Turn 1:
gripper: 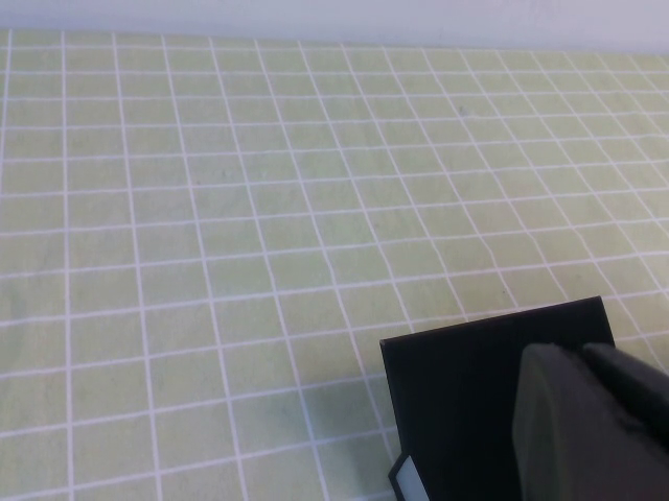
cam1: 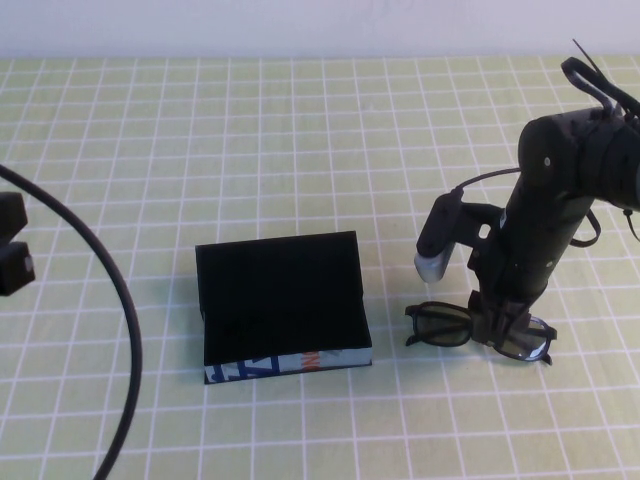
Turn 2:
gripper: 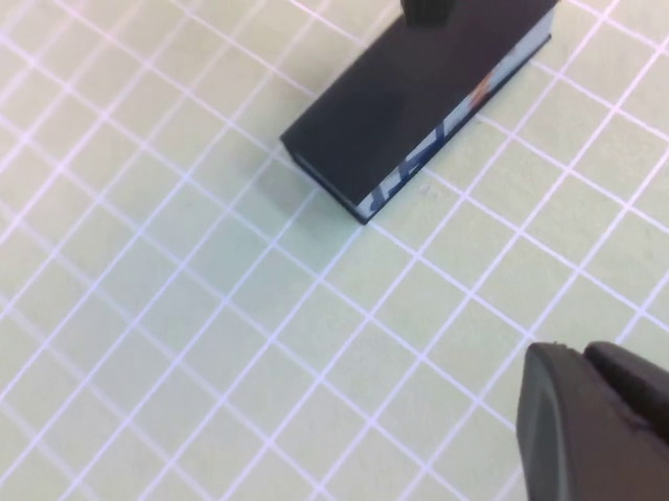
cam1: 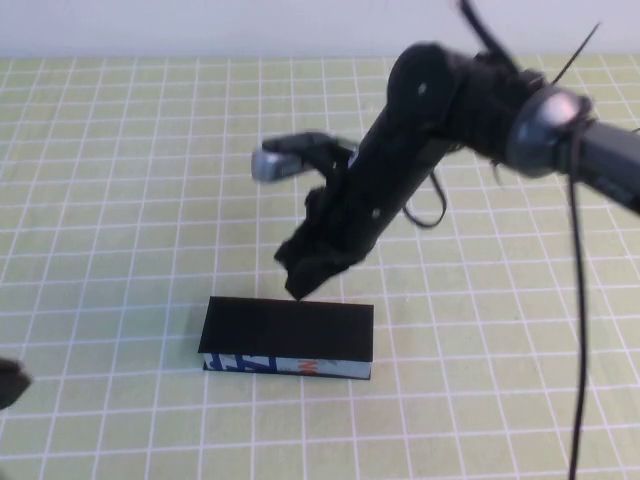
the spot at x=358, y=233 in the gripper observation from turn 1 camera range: 0.530 meters
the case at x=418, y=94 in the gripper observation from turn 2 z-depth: 0.358 meters
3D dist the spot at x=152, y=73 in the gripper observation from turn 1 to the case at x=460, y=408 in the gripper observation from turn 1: 0.460 meters
